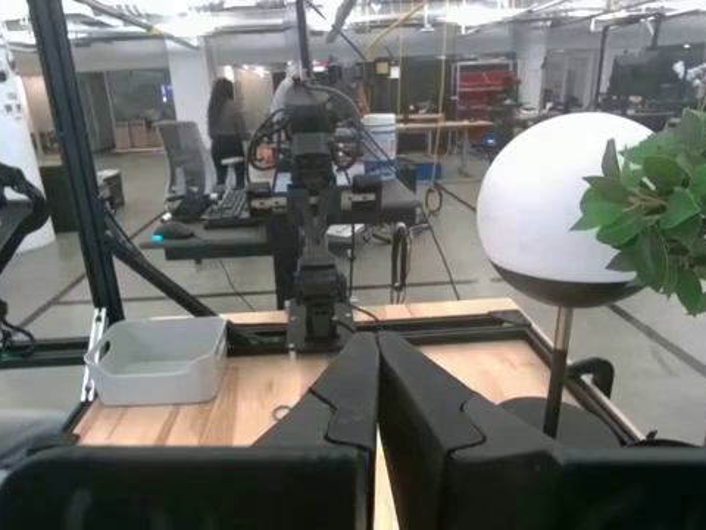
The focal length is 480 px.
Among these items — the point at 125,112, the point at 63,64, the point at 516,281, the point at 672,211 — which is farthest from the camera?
the point at 125,112

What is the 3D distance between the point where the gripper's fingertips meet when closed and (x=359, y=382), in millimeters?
31

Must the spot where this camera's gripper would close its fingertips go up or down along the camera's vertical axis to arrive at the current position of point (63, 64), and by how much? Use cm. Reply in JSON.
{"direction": "up", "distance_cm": 31.2}

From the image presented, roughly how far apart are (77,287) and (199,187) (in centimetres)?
212.5

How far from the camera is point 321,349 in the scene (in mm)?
828

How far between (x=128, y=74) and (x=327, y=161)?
428.5cm

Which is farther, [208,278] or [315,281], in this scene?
[208,278]

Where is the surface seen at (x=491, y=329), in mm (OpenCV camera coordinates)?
(251, 117, 879)

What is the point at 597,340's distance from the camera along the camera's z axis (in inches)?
102.64

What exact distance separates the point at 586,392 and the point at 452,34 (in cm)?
393.7

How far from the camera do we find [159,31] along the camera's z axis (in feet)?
13.30

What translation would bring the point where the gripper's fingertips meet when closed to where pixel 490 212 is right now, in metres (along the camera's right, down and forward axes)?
(0.136, -0.073, 0.389)

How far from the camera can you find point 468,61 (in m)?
4.06

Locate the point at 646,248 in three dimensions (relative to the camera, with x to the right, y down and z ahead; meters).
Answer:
(0.240, -0.014, 0.401)

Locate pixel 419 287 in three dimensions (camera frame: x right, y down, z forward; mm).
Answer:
(403, 140, 2934)

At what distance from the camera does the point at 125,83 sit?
4.12 metres

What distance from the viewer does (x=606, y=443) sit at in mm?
575

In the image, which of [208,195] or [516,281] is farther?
[208,195]

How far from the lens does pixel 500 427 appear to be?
6.4 cm

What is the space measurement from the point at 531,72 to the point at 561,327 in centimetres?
410.5

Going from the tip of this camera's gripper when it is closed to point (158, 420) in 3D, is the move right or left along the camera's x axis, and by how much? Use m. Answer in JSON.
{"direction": "left", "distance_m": 0.286}

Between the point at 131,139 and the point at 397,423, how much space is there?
4.78 metres

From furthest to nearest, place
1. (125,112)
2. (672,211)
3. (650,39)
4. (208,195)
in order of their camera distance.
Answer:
1. (125,112)
2. (650,39)
3. (208,195)
4. (672,211)

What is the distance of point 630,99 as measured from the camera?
12.861ft

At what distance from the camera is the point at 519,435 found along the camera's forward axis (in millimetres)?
63

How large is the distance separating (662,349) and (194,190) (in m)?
2.42

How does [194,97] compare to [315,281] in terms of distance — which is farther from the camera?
[194,97]
